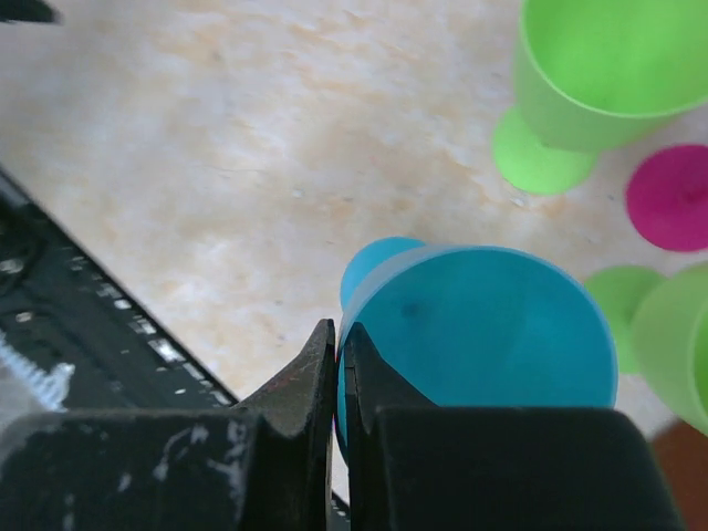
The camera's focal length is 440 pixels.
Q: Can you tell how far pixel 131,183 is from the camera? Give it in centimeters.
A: The z-distance from the camera to pixel 131,183 is 38.7 cm.
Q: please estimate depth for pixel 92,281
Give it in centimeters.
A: The camera sees pixel 92,281 at a depth of 39.1 cm.
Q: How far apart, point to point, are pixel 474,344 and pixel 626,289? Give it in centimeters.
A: Pixel 474,344 and pixel 626,289 are 19.8 cm apart.
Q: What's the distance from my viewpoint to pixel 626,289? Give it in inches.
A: Pixel 626,289 lies at roughly 11.7 in from the camera.
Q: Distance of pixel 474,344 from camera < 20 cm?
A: yes
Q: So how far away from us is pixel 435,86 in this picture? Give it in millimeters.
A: Pixel 435,86 is at a depth of 331 mm.
